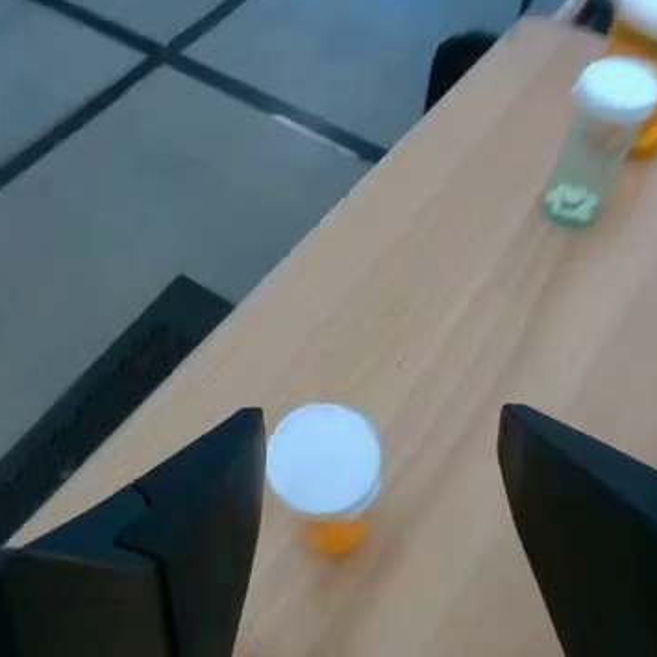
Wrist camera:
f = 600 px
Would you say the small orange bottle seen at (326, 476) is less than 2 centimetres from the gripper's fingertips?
No
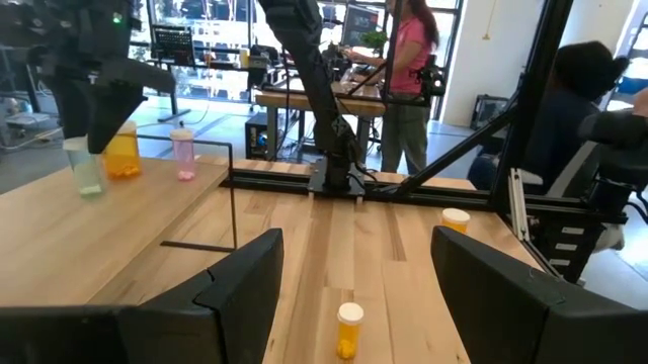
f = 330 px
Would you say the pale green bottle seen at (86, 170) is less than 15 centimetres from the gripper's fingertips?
No
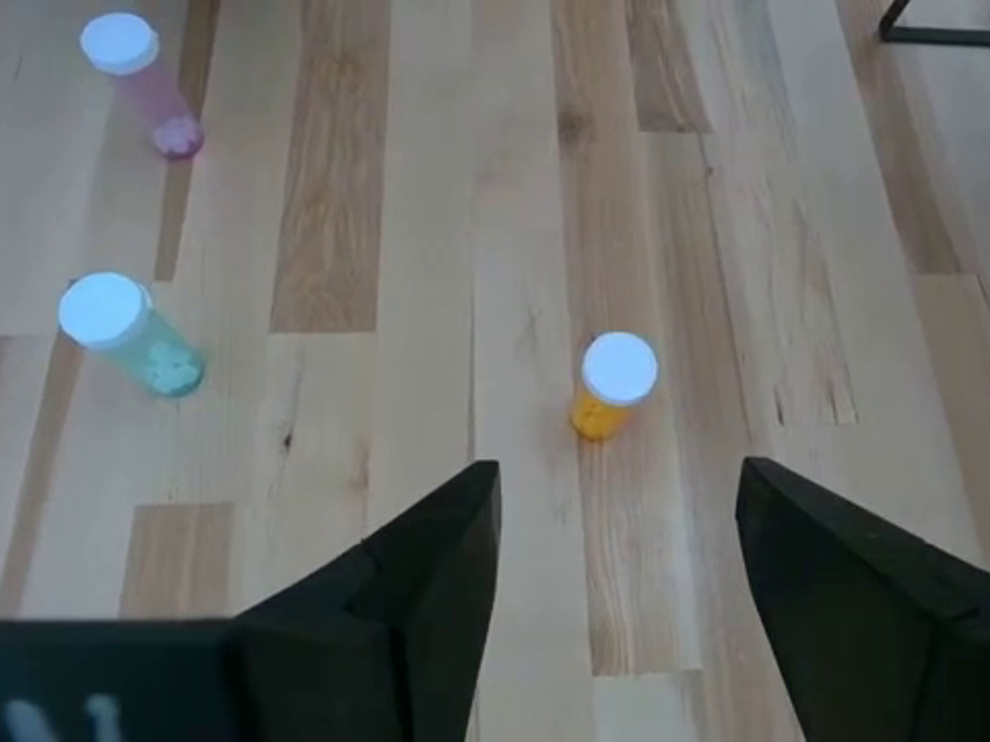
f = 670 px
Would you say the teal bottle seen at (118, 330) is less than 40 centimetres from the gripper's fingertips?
Yes
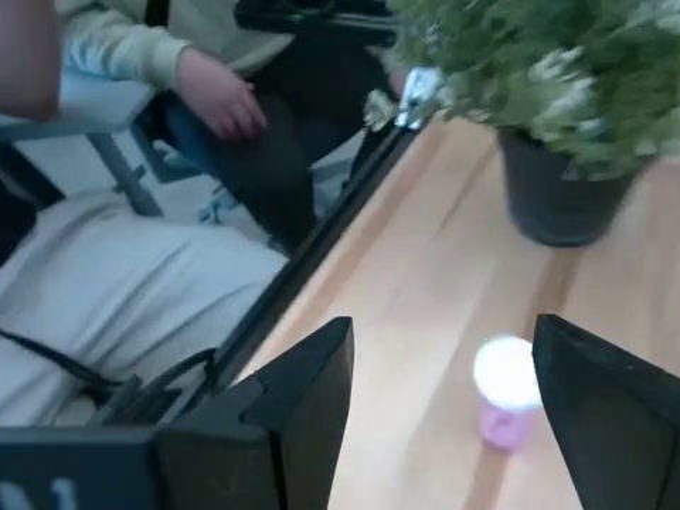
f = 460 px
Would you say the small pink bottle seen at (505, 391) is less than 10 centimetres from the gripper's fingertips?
Yes
